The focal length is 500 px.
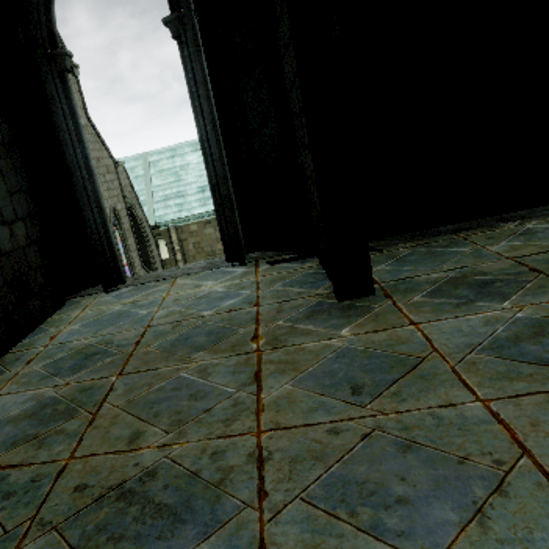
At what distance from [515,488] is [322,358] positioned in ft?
5.46

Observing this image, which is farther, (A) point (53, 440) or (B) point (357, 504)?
(A) point (53, 440)

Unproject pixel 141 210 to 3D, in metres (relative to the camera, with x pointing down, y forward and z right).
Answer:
(-4.27, 32.57, -8.99)

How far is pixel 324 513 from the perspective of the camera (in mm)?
2188

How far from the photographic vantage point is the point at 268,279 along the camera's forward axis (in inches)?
244

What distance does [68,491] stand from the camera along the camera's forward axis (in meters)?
2.57

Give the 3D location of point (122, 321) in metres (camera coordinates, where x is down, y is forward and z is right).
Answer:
(0.55, 5.62, -1.79)

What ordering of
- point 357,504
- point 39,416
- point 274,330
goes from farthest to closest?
1. point 274,330
2. point 39,416
3. point 357,504

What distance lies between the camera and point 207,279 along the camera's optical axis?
22.4 ft

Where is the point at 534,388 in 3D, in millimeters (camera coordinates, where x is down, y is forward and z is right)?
(621, 2936, 1351)

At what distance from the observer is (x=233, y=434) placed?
2.91 meters

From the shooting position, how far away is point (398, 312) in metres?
4.38

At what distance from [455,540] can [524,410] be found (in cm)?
100

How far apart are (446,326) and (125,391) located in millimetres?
2451

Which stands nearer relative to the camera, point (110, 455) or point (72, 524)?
point (72, 524)

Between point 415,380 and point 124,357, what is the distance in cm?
256

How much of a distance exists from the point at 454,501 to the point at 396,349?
5.12 feet

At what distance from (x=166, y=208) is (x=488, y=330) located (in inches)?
1563

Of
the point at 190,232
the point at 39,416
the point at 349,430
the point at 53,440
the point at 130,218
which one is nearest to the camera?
the point at 349,430

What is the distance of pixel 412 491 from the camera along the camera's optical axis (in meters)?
2.26

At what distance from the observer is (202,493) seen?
2418 millimetres

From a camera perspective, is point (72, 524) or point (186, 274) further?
point (186, 274)

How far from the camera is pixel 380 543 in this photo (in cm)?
200
